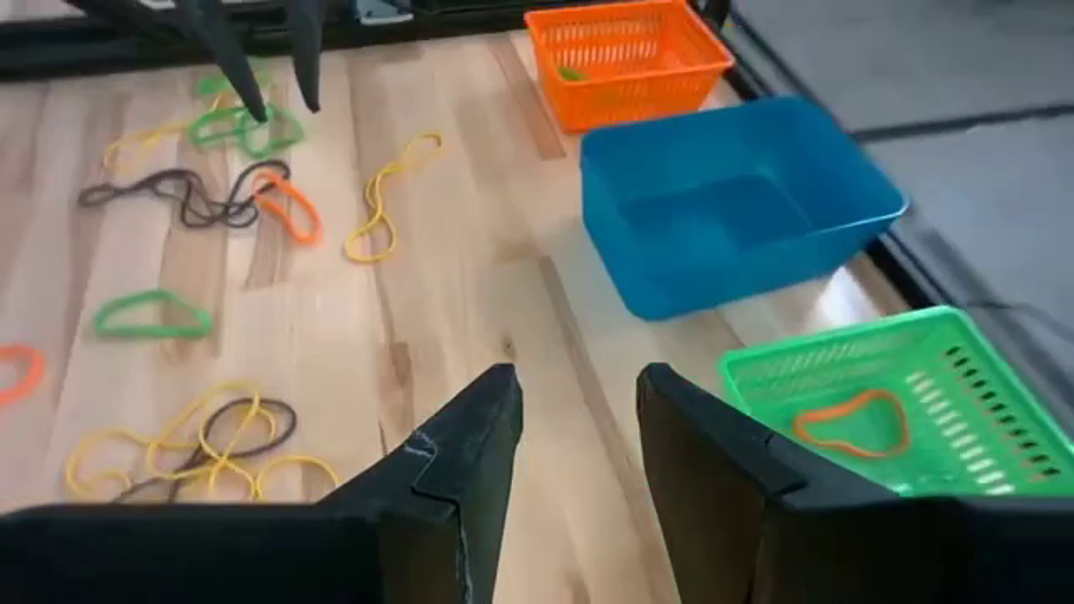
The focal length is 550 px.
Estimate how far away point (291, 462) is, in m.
0.295
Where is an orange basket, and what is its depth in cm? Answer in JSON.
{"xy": [631, 57], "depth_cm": 52.7}
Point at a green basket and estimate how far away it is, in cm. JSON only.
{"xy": [990, 445], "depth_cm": 28.9}
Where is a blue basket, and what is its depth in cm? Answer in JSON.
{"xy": [740, 198], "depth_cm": 42.9}
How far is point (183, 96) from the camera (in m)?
0.476
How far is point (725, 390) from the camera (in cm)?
27.5
